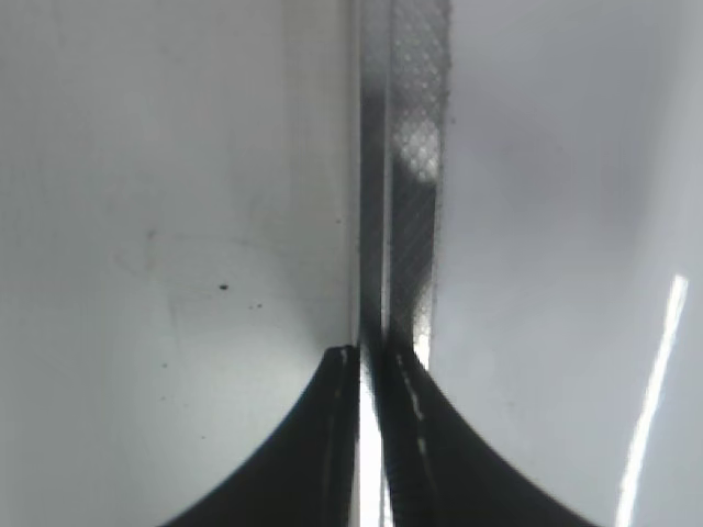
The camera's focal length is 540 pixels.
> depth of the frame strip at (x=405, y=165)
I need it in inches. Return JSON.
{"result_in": 4.3}
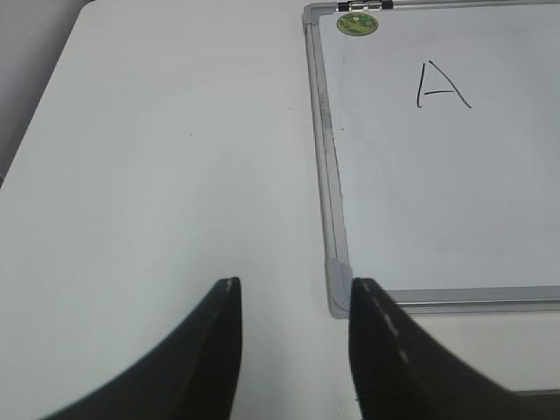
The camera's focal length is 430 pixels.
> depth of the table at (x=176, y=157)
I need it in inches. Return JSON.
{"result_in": 18.3}
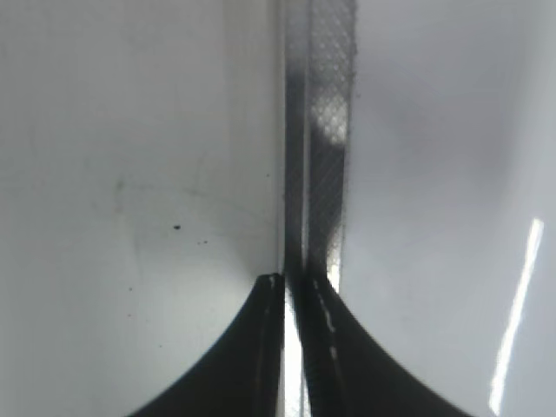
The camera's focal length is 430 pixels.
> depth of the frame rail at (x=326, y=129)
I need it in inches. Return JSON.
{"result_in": 4.4}
